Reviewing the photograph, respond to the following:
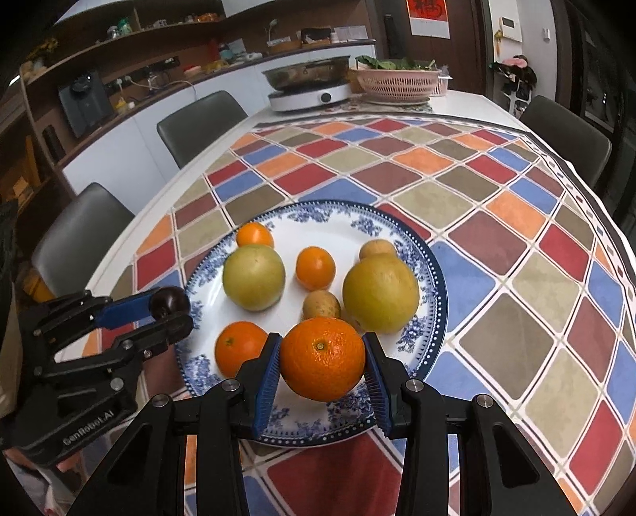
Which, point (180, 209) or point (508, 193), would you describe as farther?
point (180, 209)

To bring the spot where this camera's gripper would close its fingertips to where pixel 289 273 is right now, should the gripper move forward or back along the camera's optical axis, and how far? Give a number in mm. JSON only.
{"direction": "forward", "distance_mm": 78}

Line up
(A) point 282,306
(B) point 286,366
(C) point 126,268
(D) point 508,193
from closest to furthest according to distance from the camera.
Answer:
(B) point 286,366, (A) point 282,306, (D) point 508,193, (C) point 126,268

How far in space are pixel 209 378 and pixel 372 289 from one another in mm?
128

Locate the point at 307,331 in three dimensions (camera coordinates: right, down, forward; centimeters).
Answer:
(-0.6, 2.6, 10.7)

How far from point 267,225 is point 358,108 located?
0.49 meters

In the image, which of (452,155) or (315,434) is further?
(452,155)

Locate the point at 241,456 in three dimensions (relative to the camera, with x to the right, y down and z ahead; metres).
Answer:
(-0.052, 0.120, 0.122)

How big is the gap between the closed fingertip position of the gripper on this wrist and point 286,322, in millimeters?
57

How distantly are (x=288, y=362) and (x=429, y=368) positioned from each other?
0.08m

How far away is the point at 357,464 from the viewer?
0.11 m

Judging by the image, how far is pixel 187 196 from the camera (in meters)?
0.37

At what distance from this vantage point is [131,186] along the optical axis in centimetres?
72.9

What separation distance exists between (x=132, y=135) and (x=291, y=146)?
84.2 centimetres

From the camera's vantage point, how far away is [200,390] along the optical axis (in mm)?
143

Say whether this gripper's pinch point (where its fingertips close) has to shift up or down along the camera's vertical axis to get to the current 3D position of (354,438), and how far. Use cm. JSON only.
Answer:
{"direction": "down", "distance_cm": 6.3}

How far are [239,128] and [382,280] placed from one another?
696 millimetres

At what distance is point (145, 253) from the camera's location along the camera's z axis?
11.25 inches

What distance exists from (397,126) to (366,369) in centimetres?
46.1

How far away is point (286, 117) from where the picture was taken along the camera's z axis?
56.8 centimetres

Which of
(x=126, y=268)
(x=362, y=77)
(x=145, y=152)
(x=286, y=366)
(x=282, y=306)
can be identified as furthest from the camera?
(x=145, y=152)

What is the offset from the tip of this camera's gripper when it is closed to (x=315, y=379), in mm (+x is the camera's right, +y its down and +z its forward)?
(-4, 8, -33)

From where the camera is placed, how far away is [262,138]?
47.5cm

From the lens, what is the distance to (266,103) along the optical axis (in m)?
1.54

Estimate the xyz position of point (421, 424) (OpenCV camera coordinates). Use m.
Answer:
(0.030, 0.046, 0.059)

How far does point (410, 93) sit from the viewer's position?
453mm

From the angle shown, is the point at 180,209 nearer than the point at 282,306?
No
